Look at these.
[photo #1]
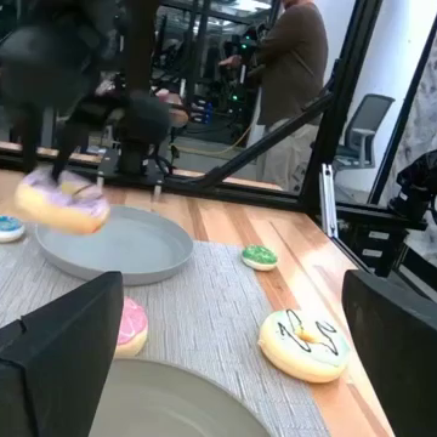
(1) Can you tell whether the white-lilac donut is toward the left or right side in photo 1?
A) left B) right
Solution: A)
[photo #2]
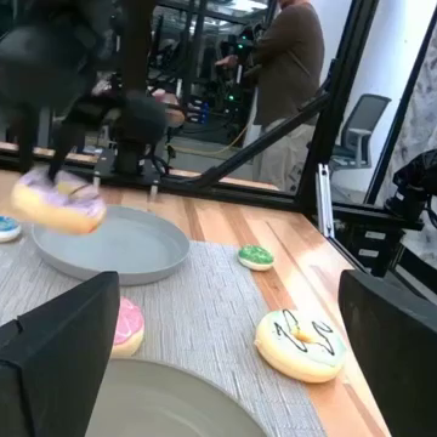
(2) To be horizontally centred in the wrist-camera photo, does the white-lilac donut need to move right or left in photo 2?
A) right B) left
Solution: A)
